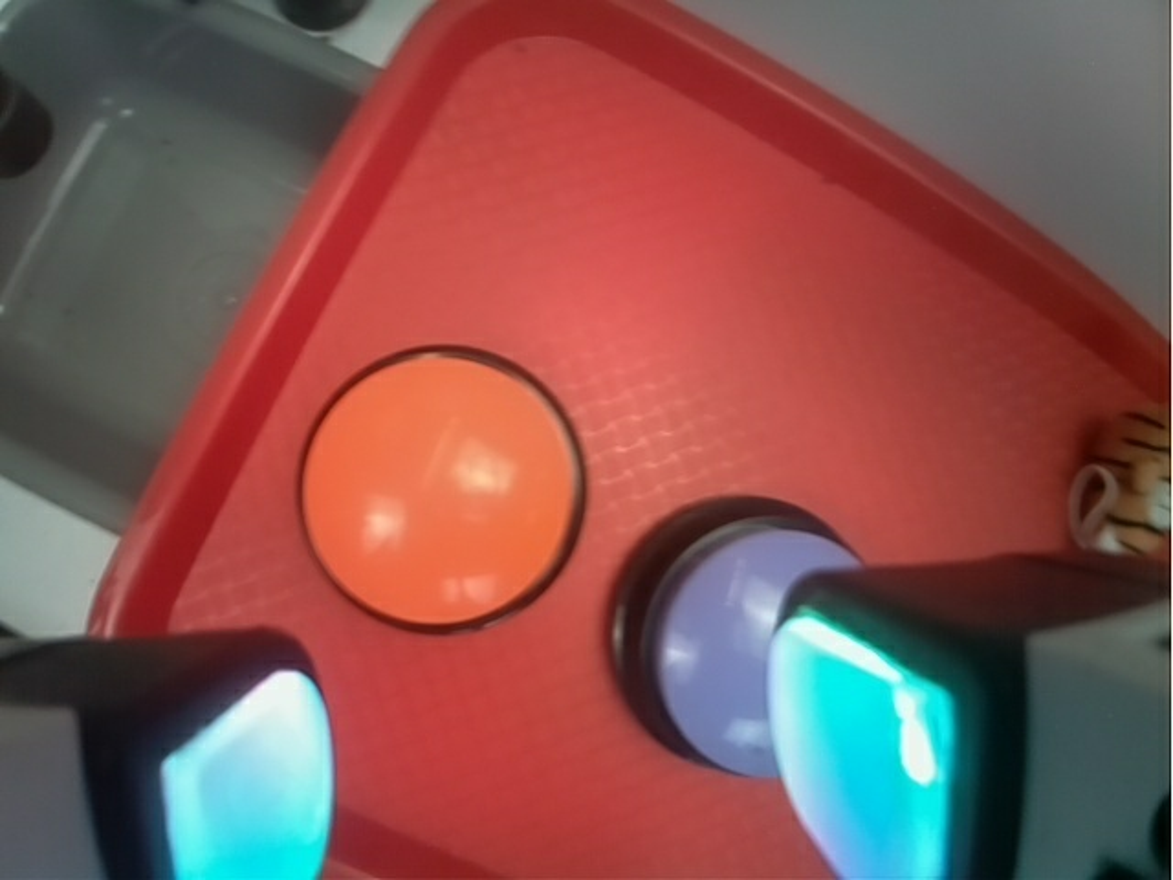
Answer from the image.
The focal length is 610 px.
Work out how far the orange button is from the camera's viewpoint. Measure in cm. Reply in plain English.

15.6 cm, roughly.

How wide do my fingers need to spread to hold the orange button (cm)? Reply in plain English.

I'd put it at 7.3 cm.

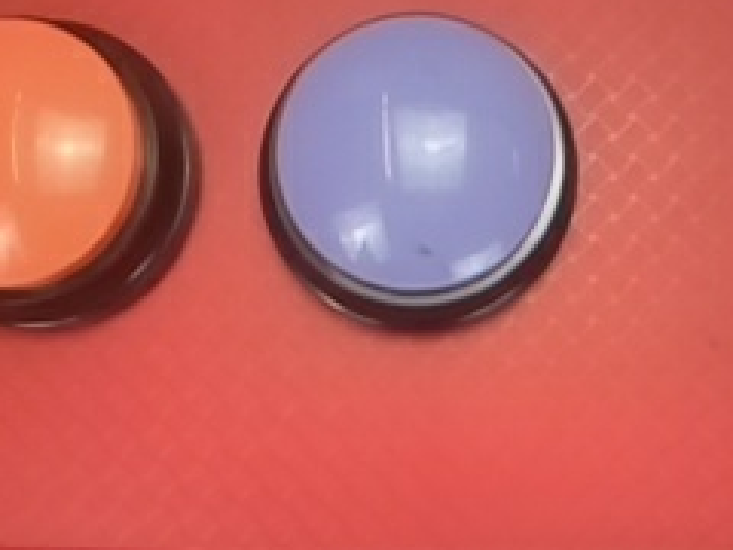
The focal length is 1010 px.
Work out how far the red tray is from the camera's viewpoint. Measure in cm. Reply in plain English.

28.5 cm, roughly.

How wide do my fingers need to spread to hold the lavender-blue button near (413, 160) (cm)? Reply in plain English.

I'd put it at 8.0 cm.

